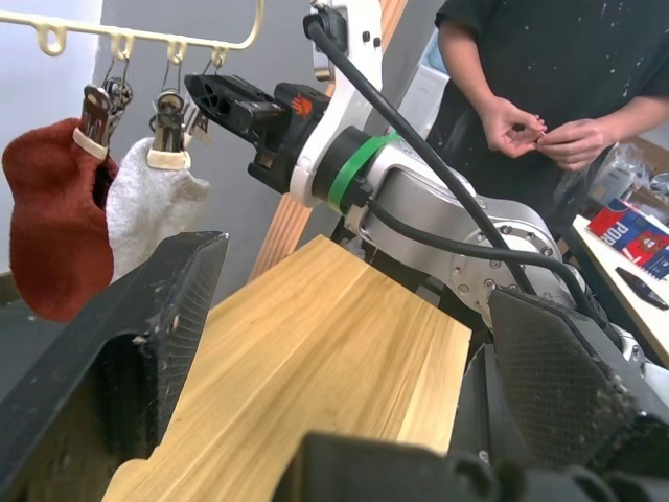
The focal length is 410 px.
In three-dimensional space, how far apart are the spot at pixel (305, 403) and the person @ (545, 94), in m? 0.757
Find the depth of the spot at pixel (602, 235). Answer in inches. 41.3
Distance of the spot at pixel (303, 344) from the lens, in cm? 46.9
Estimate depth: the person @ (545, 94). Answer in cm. 81.1
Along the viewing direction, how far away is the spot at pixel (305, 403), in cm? 40.2
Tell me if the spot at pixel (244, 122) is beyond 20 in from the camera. No
